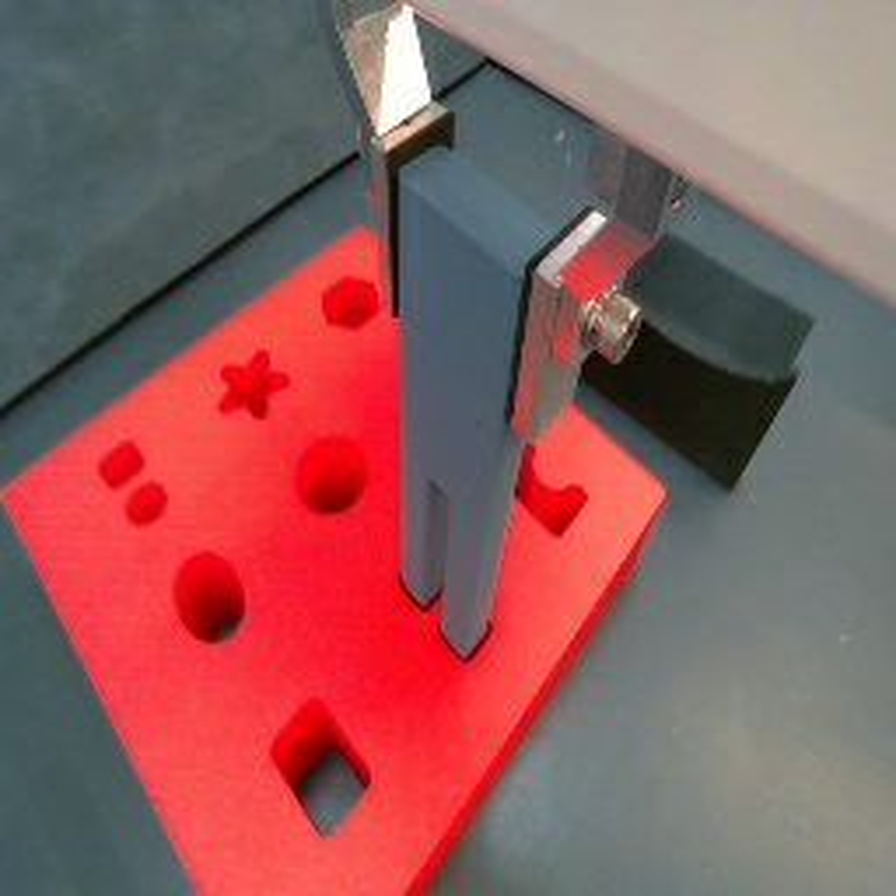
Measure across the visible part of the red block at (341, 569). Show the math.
Physical size ≈ 22.7 cm
Endpoints: (183, 354), (492, 774)
Size in the image = √((492 - 183)² + (774 - 354)²) = 521 px
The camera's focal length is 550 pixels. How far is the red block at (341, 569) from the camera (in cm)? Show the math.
Depth = focal length · physical size / size in the image = 550 · 22.7 / 521 = 24.0 cm
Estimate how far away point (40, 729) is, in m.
0.26
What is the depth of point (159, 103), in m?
0.39
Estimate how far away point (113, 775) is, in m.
0.25
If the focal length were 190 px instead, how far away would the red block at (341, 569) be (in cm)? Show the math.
Depth = focal length · physical size / size in the image = 190 · 22.7 / 521 = 8.3 cm
